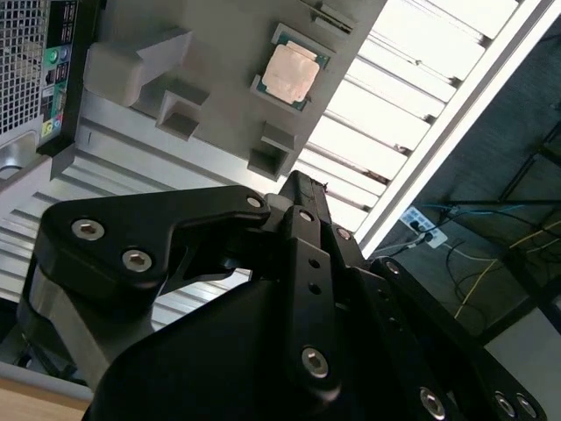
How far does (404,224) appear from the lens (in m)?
1.40

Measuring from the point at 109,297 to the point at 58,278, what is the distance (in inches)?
0.48

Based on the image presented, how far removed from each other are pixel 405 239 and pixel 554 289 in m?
0.53

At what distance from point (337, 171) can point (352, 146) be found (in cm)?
3.4

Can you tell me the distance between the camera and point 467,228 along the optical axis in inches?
54.07

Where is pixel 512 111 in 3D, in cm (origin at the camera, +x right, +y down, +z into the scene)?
(78.1, -32.5, 115.0)

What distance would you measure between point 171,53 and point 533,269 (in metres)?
1.74

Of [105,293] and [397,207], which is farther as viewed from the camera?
[397,207]

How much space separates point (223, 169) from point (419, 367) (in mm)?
338

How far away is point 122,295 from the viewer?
2.62 inches

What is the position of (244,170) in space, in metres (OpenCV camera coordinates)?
(-0.038, -0.043, 0.389)

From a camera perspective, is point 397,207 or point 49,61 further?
point 397,207

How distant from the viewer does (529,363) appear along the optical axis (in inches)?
59.50

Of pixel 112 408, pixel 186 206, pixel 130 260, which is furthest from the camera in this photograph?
pixel 186 206

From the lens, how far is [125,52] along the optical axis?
0.20 metres

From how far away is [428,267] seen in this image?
152.0cm

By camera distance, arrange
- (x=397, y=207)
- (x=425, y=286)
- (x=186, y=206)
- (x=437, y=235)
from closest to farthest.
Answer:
(x=186, y=206) < (x=397, y=207) < (x=437, y=235) < (x=425, y=286)

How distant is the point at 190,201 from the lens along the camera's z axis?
98 millimetres

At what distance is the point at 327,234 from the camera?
0.408 feet

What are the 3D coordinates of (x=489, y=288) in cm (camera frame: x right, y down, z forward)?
(95.6, 36.1, 156.1)

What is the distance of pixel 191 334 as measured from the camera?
0.07m

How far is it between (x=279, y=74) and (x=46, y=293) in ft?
0.92

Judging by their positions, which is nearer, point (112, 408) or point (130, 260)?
point (112, 408)
